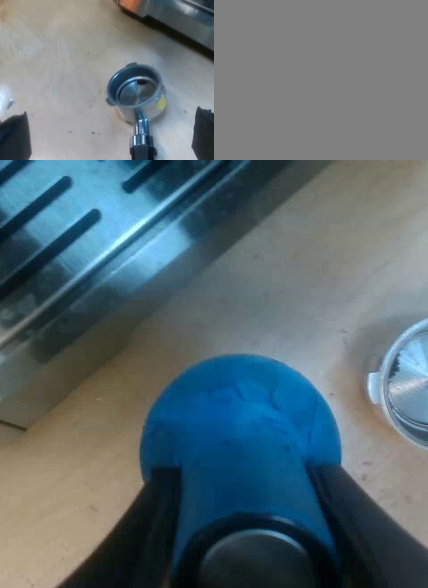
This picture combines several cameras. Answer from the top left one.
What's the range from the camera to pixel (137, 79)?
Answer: about 26.5 centimeters
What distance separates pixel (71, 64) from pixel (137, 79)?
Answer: about 11.2 centimeters
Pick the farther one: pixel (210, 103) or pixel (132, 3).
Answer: pixel (132, 3)
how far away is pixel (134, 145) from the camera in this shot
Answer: about 21.4 centimeters
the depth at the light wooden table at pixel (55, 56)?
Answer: about 34.8 centimeters
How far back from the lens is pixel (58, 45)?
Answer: about 36.5 centimeters
